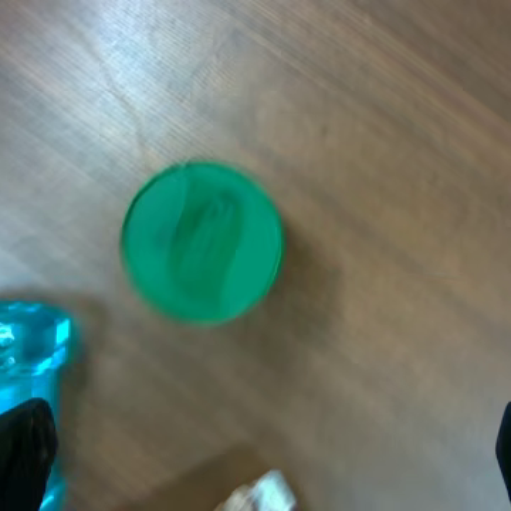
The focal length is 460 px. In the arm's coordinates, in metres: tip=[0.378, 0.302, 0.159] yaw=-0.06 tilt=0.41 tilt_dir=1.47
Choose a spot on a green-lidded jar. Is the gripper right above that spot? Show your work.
Green-lidded jar: at (203, 229)
Going straight down, the gripper lands at: (272, 309)
Error right in the image: about -0.028 m
Error up in the image: about 0.043 m
Image right, in the arm's axes = (cos(yaw), sin(yaw)) = (cos(-0.06), sin(-0.06)) = (0.998, -0.060)
Image up, in the arm's axes = (-sin(yaw), cos(yaw)) = (0.060, 0.998)
Move = error right * image right + error up * image up = -0.028 * (0.998, -0.060) + 0.043 * (0.060, 0.998) = (-0.025, 0.045) m
Goal = tip + move = (0.378, 0.302) + (-0.025, 0.045) = (0.353, 0.347) m
Distance to move = sqrt((-0.025)^2 + 0.045^2) = 0.051 m
Lined up (within 0.02 m)? 0.051 >= 0.02, so no
